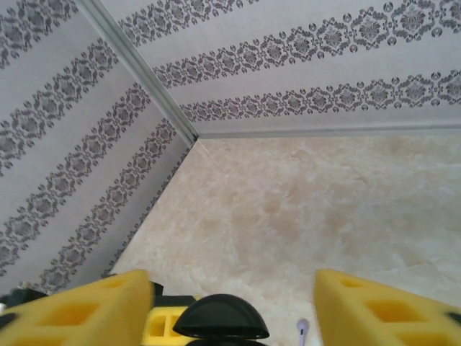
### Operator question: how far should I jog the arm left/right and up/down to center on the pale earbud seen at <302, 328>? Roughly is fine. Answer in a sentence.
Centering the claw on the pale earbud seen at <302, 328> means moving it 106 millimeters to the right and 308 millimeters down.

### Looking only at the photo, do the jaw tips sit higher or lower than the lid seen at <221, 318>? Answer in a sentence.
The jaw tips are higher in the photo.

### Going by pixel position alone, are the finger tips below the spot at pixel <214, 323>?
No.

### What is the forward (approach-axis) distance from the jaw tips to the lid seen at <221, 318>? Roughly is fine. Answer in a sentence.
The forward offset of the lid seen at <221, 318> from the gripper's fingertips along the approach axis is 19 millimeters.

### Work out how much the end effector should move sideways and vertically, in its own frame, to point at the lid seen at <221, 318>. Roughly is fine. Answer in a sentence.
The gripper should go 5 millimeters to the left and 43 millimeters down.

